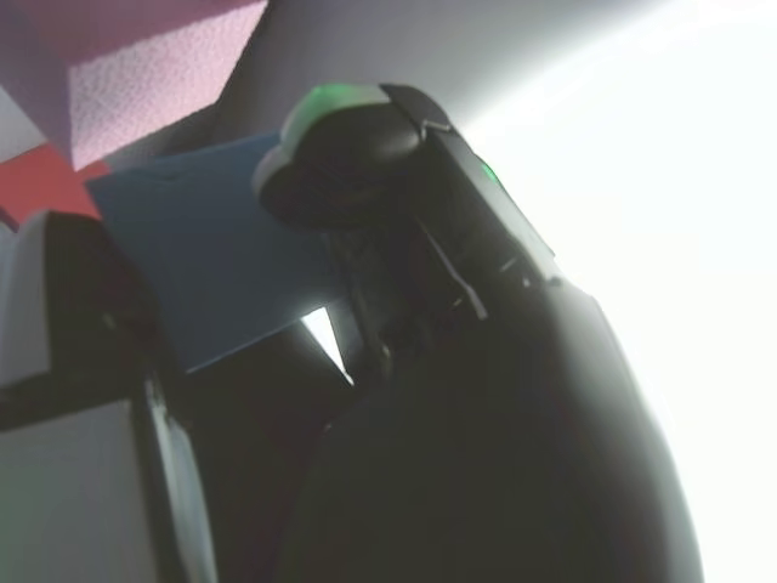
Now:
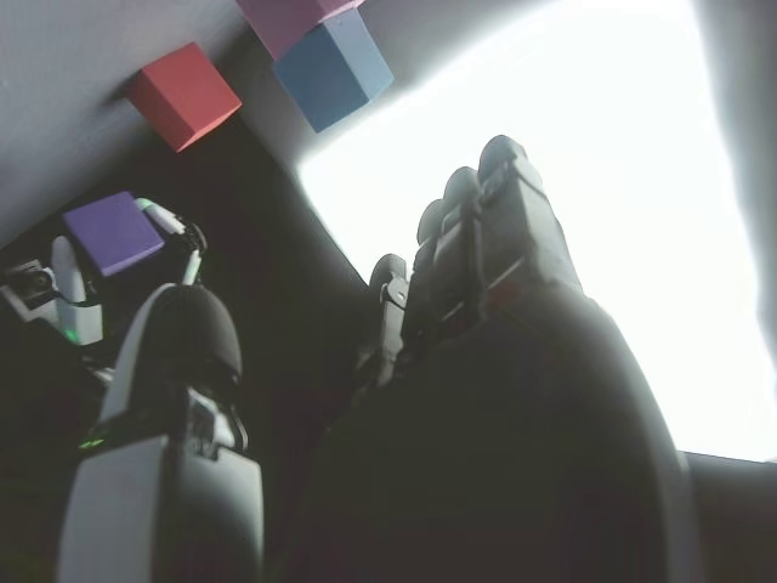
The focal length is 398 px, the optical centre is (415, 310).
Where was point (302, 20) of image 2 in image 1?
[58, 82]
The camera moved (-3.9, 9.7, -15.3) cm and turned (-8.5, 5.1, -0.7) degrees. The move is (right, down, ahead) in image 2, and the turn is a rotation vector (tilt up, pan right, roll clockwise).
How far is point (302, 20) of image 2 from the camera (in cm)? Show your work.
In image 1: (58, 82)
Lens distortion: too large to triangulate
Depth ~ 24.1 cm
